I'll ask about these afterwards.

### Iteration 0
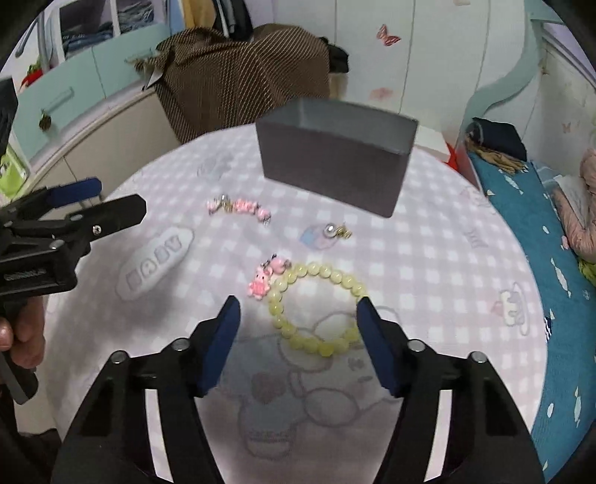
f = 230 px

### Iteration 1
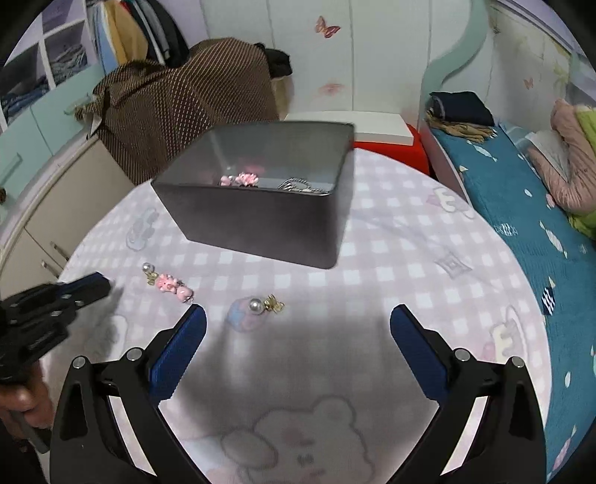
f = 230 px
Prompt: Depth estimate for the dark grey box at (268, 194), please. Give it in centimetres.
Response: Around 12.0 cm.

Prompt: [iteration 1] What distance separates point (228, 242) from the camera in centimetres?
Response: Close to 17.8 cm.

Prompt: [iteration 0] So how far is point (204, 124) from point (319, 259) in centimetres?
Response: Around 79.2 cm.

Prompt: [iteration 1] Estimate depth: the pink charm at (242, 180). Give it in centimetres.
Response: Estimated at 23.3 cm.

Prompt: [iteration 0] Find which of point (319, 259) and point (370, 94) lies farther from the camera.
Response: Point (370, 94) sits farther back.

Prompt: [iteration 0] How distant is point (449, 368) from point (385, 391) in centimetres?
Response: My estimate is 6.9 cm.

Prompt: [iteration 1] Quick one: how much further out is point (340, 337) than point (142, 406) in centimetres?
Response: Depth difference is 9.1 cm.

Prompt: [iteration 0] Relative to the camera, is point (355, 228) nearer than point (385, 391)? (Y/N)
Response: N

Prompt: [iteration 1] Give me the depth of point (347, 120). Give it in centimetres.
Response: Maybe 100.9 cm.

